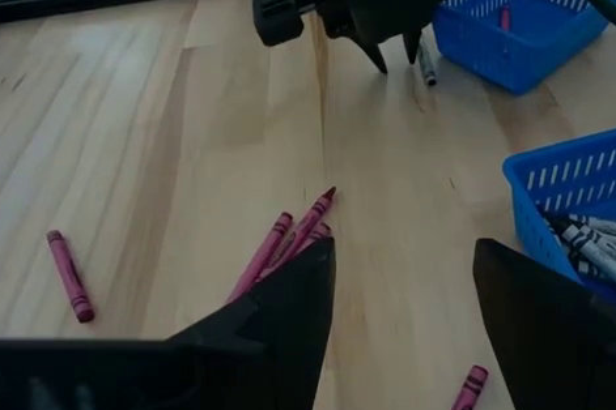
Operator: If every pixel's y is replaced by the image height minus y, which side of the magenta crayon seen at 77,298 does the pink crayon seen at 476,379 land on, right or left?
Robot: right
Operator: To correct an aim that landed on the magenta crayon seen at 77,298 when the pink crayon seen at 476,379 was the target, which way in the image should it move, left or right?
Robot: right
